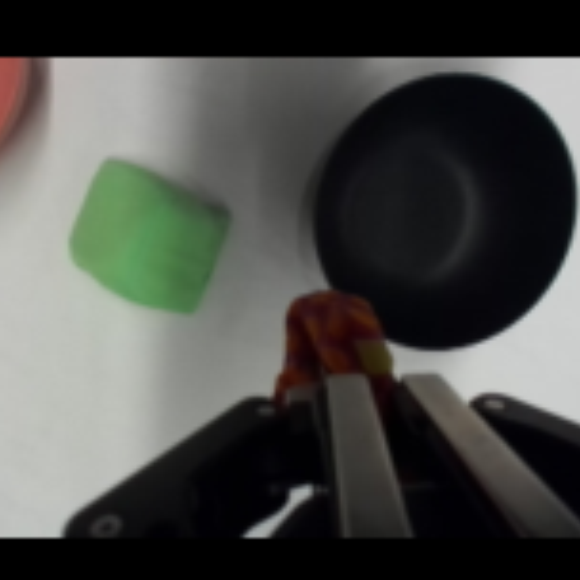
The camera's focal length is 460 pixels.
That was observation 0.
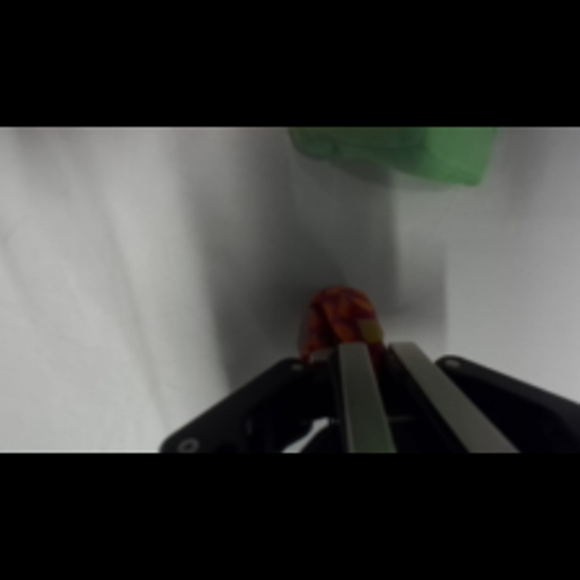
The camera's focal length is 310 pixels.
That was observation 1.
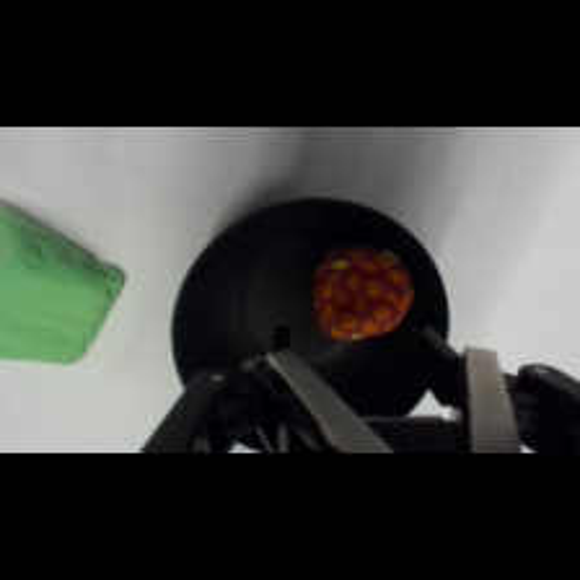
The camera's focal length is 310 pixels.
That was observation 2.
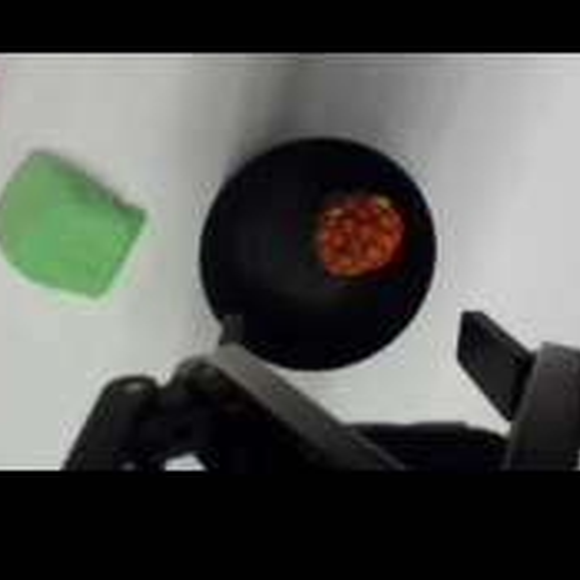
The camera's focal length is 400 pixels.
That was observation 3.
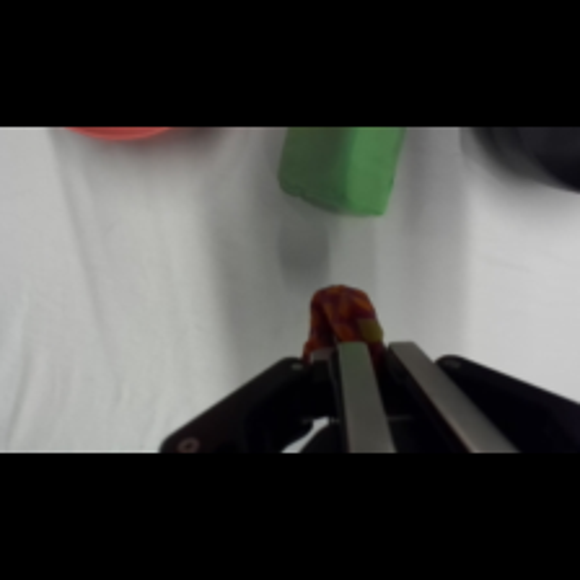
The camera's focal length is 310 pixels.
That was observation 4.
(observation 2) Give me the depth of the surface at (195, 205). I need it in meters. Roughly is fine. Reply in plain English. From where the picture was taken, the surface at (195, 205) is about 0.22 metres away.
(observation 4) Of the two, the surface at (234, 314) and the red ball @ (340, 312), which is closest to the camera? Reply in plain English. Comparing the surface at (234, 314) with the red ball @ (340, 312), the nearer to the camera is the red ball @ (340, 312).
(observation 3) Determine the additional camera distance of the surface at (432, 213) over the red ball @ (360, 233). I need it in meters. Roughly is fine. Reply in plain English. Measured from the camera, the surface at (432, 213) sits behind the red ball @ (360, 233) by 0.05 metres.
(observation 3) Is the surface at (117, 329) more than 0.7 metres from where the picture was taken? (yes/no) no
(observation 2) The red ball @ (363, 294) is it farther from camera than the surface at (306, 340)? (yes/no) no
